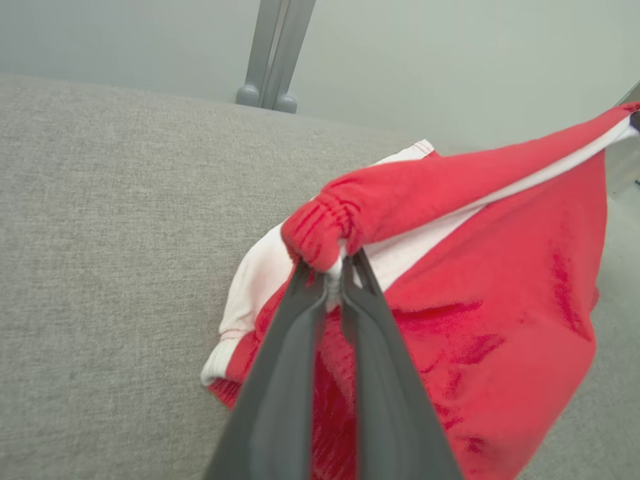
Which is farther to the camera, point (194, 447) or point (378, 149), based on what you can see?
point (378, 149)

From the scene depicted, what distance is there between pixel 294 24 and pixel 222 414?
54.7 centimetres

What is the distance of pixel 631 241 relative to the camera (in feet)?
1.310

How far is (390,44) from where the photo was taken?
1.811 feet

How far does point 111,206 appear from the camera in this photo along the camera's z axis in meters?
0.170

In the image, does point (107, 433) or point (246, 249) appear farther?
point (246, 249)

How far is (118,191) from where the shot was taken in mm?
176

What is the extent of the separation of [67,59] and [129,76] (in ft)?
0.264

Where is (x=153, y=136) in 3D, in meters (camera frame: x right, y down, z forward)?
(-0.112, -0.070, 0.217)

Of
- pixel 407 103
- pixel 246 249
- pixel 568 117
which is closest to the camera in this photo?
pixel 246 249

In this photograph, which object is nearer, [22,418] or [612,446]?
[22,418]

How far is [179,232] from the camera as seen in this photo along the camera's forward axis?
0.569 ft

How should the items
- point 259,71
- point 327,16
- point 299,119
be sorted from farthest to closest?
point 259,71
point 327,16
point 299,119

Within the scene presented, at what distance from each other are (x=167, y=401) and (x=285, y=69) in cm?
55.3

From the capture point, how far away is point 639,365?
24.4 cm

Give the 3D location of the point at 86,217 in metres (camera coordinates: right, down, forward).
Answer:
(-0.116, -0.011, 0.160)

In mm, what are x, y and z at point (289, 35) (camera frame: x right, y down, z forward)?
(-48, -327, 505)

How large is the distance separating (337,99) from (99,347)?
0.594m

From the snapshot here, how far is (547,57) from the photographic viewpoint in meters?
0.655

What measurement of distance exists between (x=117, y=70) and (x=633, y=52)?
42.11 inches

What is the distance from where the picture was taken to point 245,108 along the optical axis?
0.287 m

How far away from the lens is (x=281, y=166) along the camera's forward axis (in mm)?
241

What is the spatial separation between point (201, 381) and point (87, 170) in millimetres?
134
